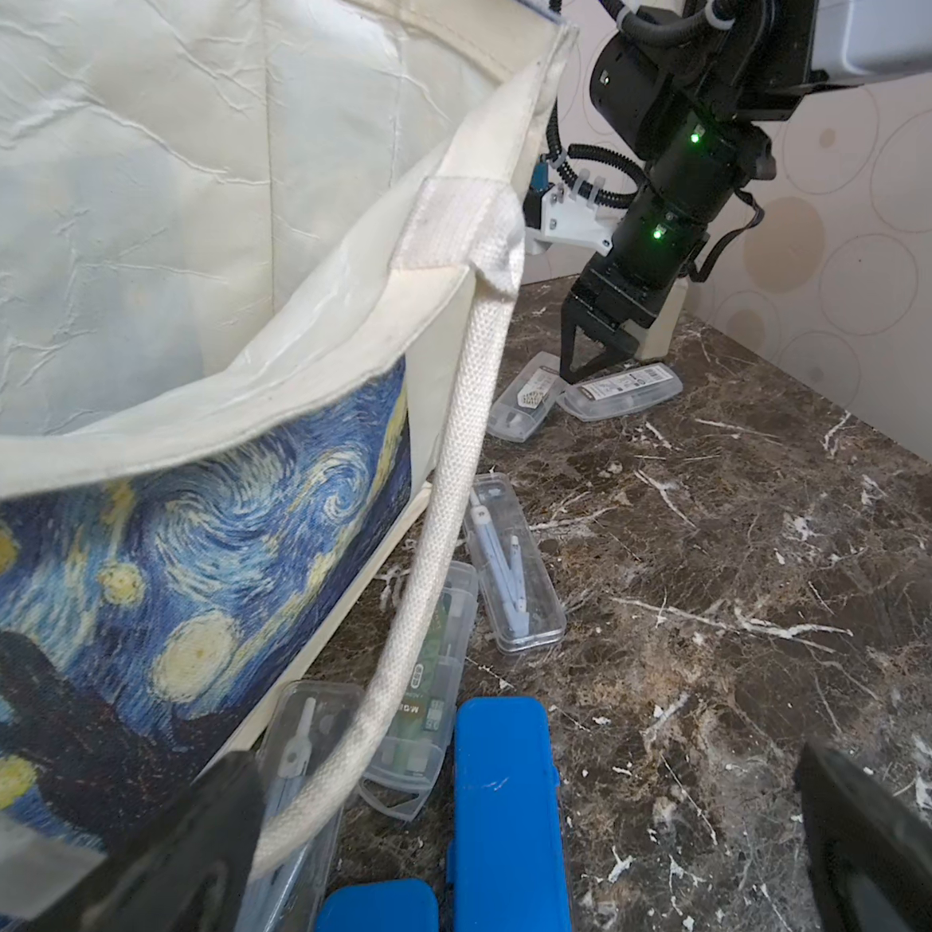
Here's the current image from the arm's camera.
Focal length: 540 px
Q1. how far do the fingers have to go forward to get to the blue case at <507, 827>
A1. About 4 inches.

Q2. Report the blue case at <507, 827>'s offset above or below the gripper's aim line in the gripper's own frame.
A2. Down 6 inches.

